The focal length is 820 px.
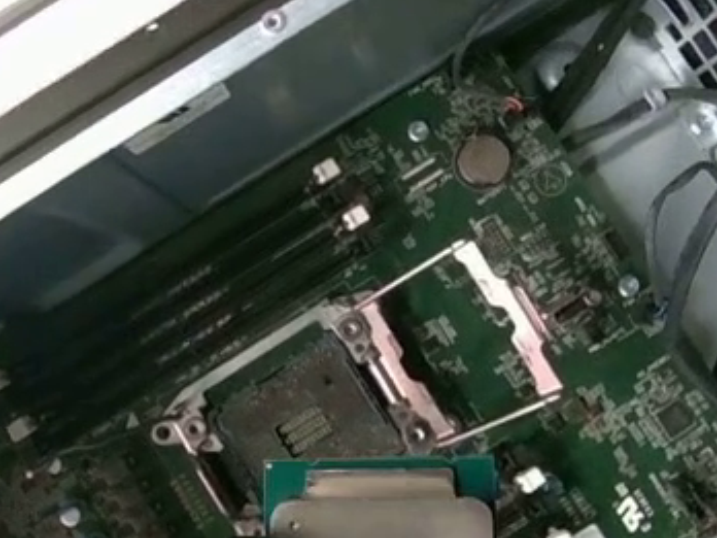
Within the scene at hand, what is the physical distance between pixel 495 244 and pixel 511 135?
43 mm

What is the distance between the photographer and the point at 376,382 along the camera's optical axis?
1.009ft

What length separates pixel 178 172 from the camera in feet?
0.830

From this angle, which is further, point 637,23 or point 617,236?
point 637,23

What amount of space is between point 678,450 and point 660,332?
4.5 centimetres

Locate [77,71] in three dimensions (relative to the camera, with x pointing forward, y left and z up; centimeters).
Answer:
(16.9, 5.9, 4.2)

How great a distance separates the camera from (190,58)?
171 mm

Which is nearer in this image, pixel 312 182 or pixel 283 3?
pixel 283 3

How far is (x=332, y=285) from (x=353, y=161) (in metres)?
0.049

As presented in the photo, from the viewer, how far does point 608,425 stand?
31.4 centimetres

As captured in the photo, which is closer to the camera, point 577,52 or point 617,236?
point 617,236

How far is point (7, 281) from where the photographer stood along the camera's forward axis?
0.869ft

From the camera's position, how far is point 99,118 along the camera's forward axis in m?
0.170

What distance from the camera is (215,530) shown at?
0.311 metres

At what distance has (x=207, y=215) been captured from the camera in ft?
1.044

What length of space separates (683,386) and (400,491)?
19.2 cm

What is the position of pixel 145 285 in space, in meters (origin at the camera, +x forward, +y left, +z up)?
(0.316, 0.083, -0.006)

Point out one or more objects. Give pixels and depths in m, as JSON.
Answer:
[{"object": "cpu cover", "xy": [518, 330], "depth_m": 0.314}, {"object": "motherboard", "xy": [670, 452], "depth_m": 0.314}]
